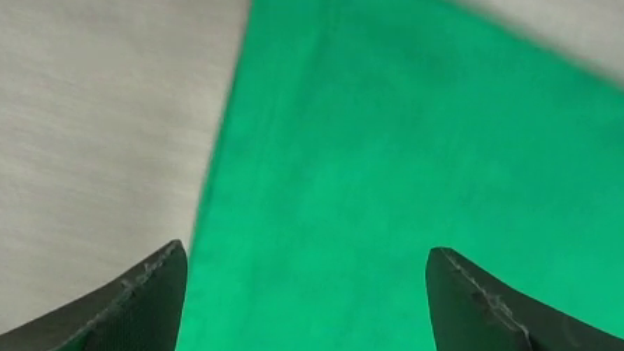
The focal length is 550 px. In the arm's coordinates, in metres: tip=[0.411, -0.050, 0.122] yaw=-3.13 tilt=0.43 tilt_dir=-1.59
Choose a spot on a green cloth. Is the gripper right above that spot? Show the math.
Green cloth: pixel (395, 126)
Where the gripper would land: (310, 123)
Gap right in the picture ≈ 0.038 m
Gap up in the picture ≈ -0.001 m
Picture right, in the arm's axes = (cos(yaw), sin(yaw)) = (cos(-3.13), sin(-3.13)) = (-1.000, -0.012)
Picture up, in the arm's axes = (-sin(yaw), cos(yaw)) = (0.012, -1.000)
Move = gap right · picture right + gap up · picture up = 0.038 · (-1.000, -0.012) + (-0.001) · (0.012, -1.000) = (-0.038, 0.001) m
Target = tip + move = (0.411, -0.050) + (-0.038, 0.001) = (0.373, -0.049) m
Length of the move = √((-0.038)² + 0.001²) = 0.038 m
Lined up (within 0.02 m)? 0.038 ≥ 0.02, so no
